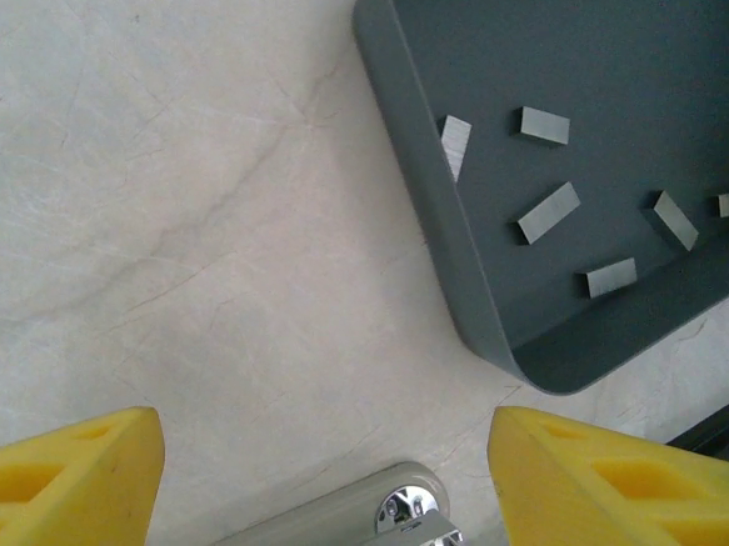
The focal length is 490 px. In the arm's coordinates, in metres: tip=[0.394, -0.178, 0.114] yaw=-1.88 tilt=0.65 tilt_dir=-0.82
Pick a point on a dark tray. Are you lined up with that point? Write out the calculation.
Dark tray: at (602, 36)
Going straight down, the gripper lands at: (235, 368)
Gap right in the image ≈ 0.181 m
Gap up in the image ≈ 0.154 m
Image right, in the arm's axes = (cos(yaw), sin(yaw)) = (cos(-1.88), sin(-1.88)) = (-0.304, -0.953)
Image up, in the arm's axes = (-sin(yaw), cos(yaw)) = (0.953, -0.304)
Move = gap right * image right + gap up * image up = 0.181 * (-0.304, -0.953) + 0.154 * (0.953, -0.304) = (0.092, -0.219) m
Target = tip + move = (0.394, -0.178) + (0.092, -0.219) = (0.486, -0.397) m
Length of the move = sqrt(0.092^2 + (-0.219)^2) = 0.238 m
Lined up (within 0.02 m)? 0.238 >= 0.02, so no
